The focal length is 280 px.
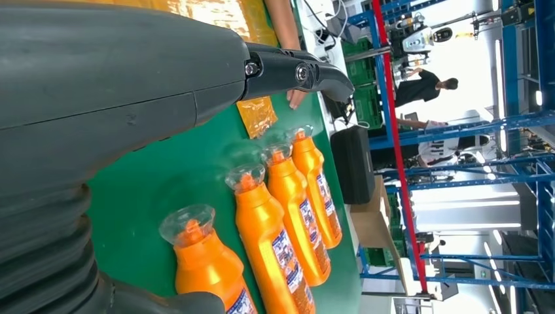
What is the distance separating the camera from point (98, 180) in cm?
25.8

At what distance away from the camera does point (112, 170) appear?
271mm

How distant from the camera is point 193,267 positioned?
0.30 m

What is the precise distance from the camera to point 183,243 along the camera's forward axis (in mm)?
297

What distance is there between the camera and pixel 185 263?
0.987 feet
